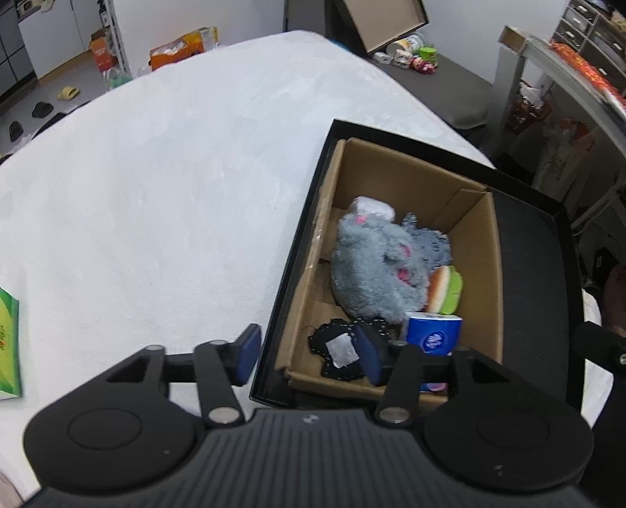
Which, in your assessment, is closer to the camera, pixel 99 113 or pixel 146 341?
pixel 146 341

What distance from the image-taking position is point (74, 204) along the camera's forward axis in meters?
0.287

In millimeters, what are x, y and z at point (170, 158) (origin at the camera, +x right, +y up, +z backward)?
(-178, 133, -328)

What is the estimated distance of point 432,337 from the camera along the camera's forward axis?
0.203 metres

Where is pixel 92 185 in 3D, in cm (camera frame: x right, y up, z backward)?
(-29.2, 10.4, -30.3)

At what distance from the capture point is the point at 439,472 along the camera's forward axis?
40 mm

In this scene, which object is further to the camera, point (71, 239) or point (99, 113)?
point (99, 113)

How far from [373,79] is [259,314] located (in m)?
0.453

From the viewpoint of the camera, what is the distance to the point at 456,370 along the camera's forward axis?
0.251 feet

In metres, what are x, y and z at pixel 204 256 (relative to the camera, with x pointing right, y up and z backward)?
(-0.101, 0.005, -0.270)

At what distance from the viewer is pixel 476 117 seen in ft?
1.623

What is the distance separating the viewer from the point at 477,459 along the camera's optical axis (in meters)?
0.041

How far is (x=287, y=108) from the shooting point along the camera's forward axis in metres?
0.388

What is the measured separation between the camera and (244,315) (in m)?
0.248

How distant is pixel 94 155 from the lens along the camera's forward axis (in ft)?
1.076

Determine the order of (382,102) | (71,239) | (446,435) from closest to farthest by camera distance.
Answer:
(446,435) → (71,239) → (382,102)

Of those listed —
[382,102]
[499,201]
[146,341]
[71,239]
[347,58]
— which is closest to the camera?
[146,341]

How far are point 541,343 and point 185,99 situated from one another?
0.622m

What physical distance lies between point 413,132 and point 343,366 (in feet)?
1.152

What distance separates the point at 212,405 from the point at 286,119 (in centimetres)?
39.2

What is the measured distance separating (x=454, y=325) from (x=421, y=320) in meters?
0.030

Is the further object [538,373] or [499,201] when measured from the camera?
[499,201]

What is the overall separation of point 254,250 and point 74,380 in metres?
0.233
